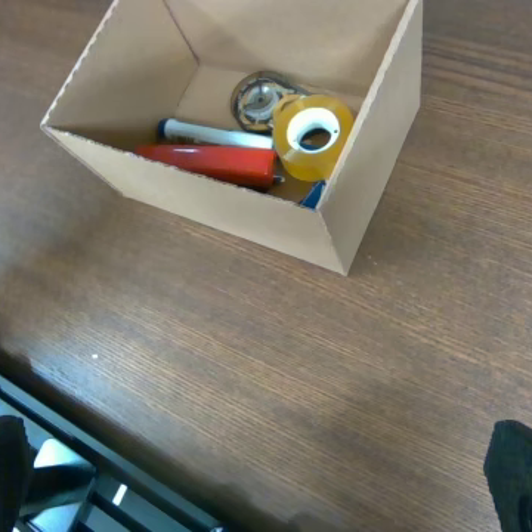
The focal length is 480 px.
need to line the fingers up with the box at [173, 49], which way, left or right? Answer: Left
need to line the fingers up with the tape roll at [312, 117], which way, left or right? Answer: Right
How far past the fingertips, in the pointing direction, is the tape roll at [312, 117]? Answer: 26.0 centimeters
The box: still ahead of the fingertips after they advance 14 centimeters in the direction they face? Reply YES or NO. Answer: YES
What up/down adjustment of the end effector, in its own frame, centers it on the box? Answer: 6.9 centimeters up
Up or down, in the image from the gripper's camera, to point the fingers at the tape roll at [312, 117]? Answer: Up
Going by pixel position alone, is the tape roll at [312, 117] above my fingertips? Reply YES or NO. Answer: YES
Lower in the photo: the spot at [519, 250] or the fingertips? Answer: The fingertips
